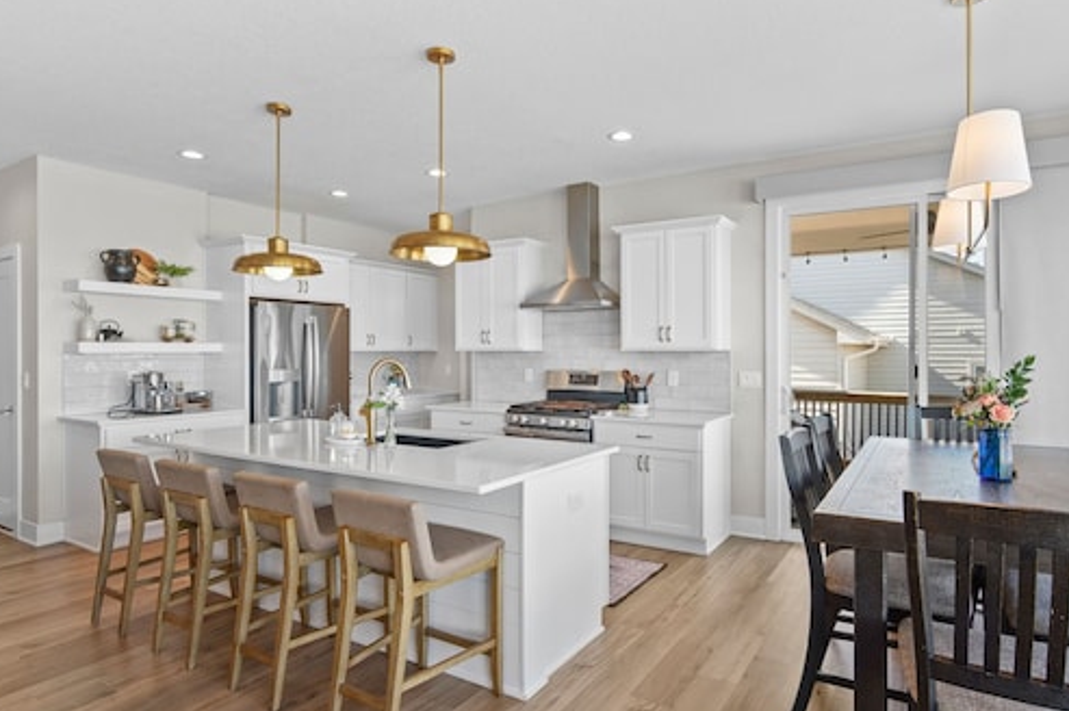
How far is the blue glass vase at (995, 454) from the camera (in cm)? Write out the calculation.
Endpoints: (995, 427), (995, 482)
True span ≈ 19.1 cm
Span in the image = 482 - 427 = 55 px
Focal length ≈ 650 px
Depth = focal length * true span / span in the image = 650 * 19.1 / 55 = 225.7 cm
